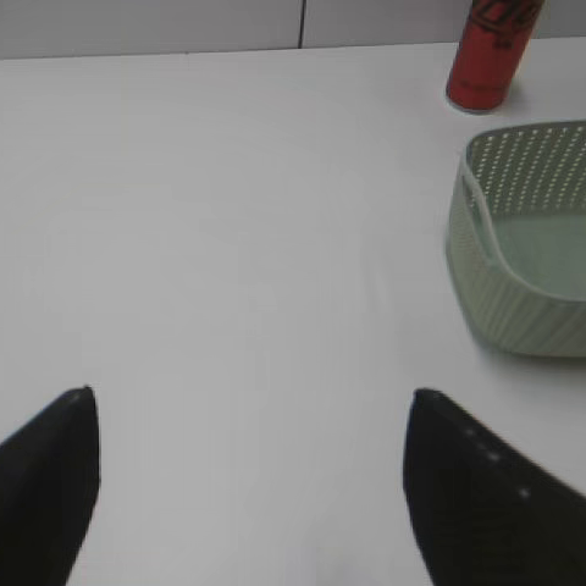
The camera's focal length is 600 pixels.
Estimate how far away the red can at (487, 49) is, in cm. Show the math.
True size: about 5.8 cm
Edges: (461, 39), (519, 61)
Size in the image = sqrt((519 - 461)^2 + (61 - 39)^2) = 62 px
Distance = focal length * true size / size in the image = 600 * 5.8 / 62 = 56.1 cm
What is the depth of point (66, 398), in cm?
11.1
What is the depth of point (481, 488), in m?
0.085
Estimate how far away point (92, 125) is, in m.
0.582
